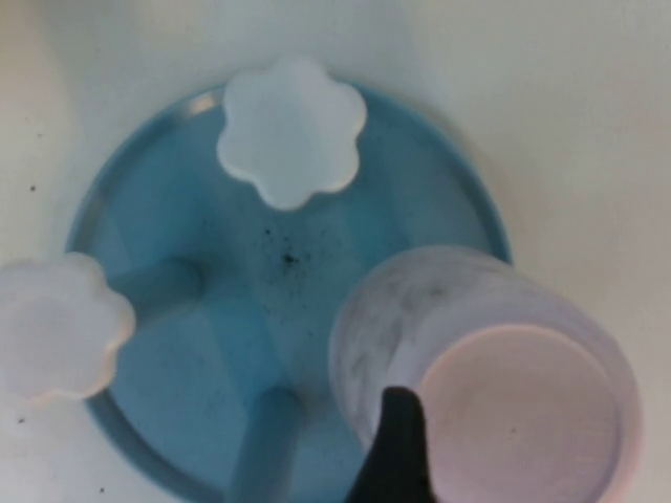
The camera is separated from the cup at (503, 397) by 0.131 m.
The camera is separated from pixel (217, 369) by 0.270 m.
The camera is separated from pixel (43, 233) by 0.274 m.
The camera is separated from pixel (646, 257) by 0.276 m.
